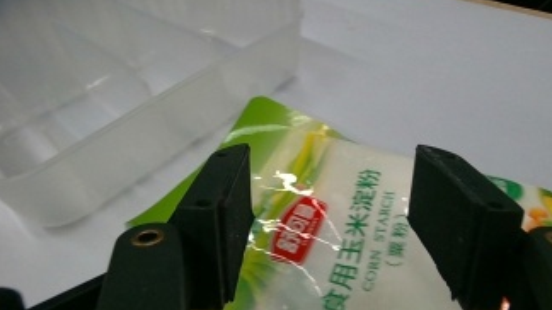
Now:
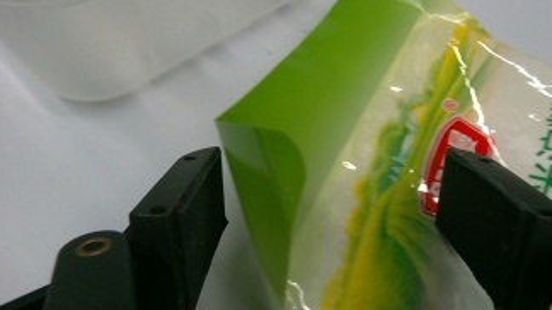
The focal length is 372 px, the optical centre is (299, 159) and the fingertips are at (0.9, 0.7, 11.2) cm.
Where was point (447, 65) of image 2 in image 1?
[299, 161]
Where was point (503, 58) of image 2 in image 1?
[334, 149]
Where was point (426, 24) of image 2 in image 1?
[290, 137]
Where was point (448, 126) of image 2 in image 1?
[297, 202]
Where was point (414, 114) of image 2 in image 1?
[272, 199]
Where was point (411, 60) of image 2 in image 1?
[275, 163]
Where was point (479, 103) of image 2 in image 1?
[318, 182]
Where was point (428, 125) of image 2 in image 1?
[281, 203]
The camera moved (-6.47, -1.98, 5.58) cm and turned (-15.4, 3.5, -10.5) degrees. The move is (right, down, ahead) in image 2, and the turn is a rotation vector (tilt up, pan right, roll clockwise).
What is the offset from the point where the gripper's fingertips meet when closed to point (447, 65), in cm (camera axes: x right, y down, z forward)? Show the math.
Match in image 1: (299, 161)
Lens distortion: small
Corrected for the turn = (299, 161) rotated by (15.4, -3.5, 10.5) degrees = (285, 57)
Disparity in x = 285 - 447 = -162 px
Pixels from centre = 285 - 299 = -14 px
Depth = (focal length × move right - pixels from centre × move ahead) / disparity = (372 × (-6.47) - (-14) × 5.58) / (-162) = (-2406.84 - (-78.12)) / (-162) = -2328.72 / (-162) = 14.4 cm
Right of the camera = (x - centre x) × depth / focal length = (447 - 299) × 14.4 / 372 = 5.7 cm
Down from the camera = (y - centre y) × depth / focal length = (65 - 159) × 14.4 / 372 = -3.6 cm
From the fingertips = (right, down, depth) - fingertips = (5.7, -3.6, 14.4) - (0.9, 0.7, 11.2) = (4.8, -4.3, 3.2) cm
If I closed now, would that point be between the fingertips? no
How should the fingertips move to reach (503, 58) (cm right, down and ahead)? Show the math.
Match in image 1: (334, 149)
Lens distortion: small
Corrected for the turn = (334, 149) rotated by (15.4, -3.5, 10.5) degrees = (323, 51)
Disparity in x = 323 - 503 = -180 px
Pixels from centre = 323 - 299 = 24 px
Depth = (focal length × move right - pixels from centre × move ahead) / disparity = (372 × (-6.47) - 24 × 5.58) / (-180) = (-2406.84 - 133.92) / (-180) = -2540.76 / (-180) = 14.1 cm
Right of the camera = (x - centre x) × depth / focal length = (503 - 299) × 14.1 / 372 = 7.7 cm
Down from the camera = (y - centre y) × depth / focal length = (58 - 159) × 14.1 / 372 = -3.8 cm
From the fingertips = (right, down, depth) - fingertips = (7.7, -3.8, 14.1) - (0.9, 0.7, 11.2) = (6.8, -4.5, 2.9) cm
If I closed now, would that point be between the fingertips? no
